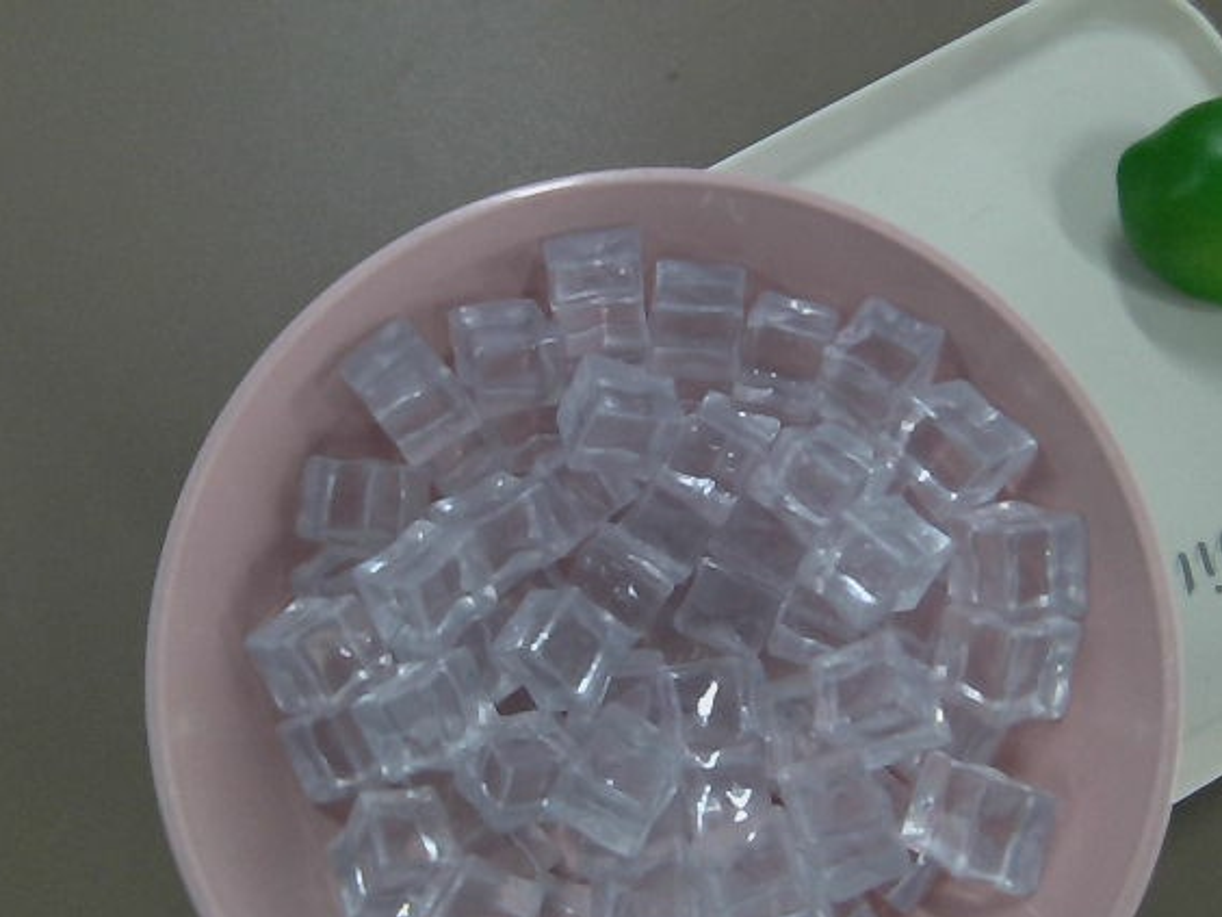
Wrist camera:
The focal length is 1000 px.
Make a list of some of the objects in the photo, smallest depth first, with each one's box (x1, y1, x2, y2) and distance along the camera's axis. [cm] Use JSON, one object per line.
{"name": "clear ice cube", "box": [901, 752, 1055, 895], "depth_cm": 21.5}
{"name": "clear ice cube", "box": [947, 501, 1088, 618], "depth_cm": 21.8}
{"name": "clear ice cube", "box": [934, 603, 1081, 724], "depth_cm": 21.8}
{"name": "clear ice cube", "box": [901, 382, 1036, 516], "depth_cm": 22.2}
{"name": "clear ice cube", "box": [778, 748, 908, 902], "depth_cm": 22.4}
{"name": "clear ice cube", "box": [245, 596, 396, 713], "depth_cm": 22.5}
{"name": "clear ice cube", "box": [821, 297, 945, 434], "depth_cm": 22.5}
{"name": "clear ice cube", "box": [351, 648, 492, 780], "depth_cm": 22.8}
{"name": "clear ice cube", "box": [542, 228, 648, 362], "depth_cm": 22.9}
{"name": "clear ice cube", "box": [548, 705, 680, 856], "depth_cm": 23.0}
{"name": "clear ice cube", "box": [448, 299, 568, 418], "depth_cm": 23.2}
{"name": "clear ice cube", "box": [557, 356, 682, 477], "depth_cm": 23.3}
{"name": "clear ice cube", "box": [646, 258, 748, 386], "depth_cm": 23.3}
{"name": "clear ice cube", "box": [494, 587, 639, 711], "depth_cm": 23.7}

